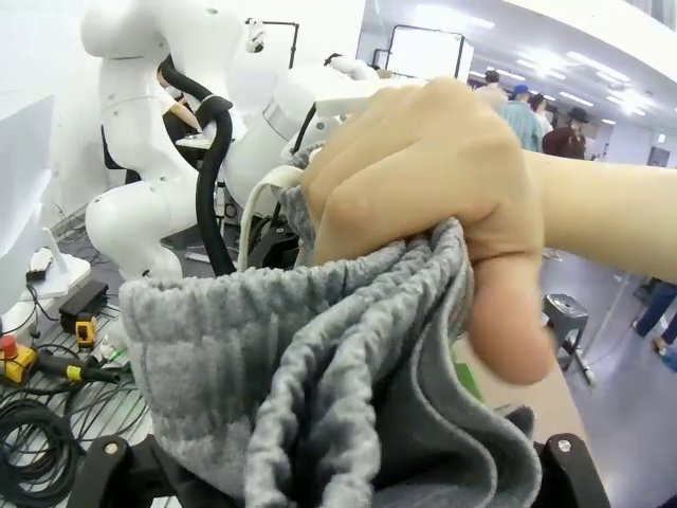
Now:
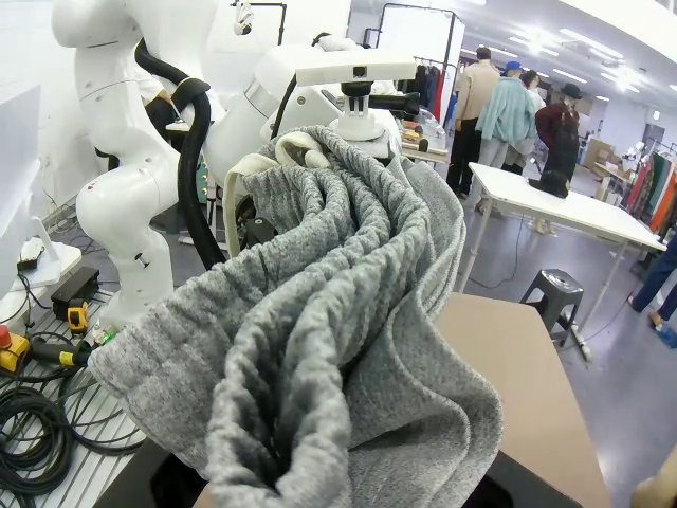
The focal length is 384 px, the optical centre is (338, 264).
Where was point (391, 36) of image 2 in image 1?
[401, 57]
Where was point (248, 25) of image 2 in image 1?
[260, 44]
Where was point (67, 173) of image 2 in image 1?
[75, 183]
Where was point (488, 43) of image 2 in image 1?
[496, 66]
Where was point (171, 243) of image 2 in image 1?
[181, 259]
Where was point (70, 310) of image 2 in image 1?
[78, 324]
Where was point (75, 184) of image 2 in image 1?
[83, 195]
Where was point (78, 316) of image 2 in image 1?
[86, 330]
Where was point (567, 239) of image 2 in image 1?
[572, 263]
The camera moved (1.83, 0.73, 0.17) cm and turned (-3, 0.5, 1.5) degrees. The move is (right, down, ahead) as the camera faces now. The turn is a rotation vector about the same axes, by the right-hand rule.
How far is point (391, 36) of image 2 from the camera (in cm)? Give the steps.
In image 1: (401, 57)
Lens distortion: too large to triangulate
Depth ~ 407.8 cm
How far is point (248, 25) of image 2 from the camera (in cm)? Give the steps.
In image 1: (260, 44)
Lens distortion: too large to triangulate
Depth ~ 201.9 cm
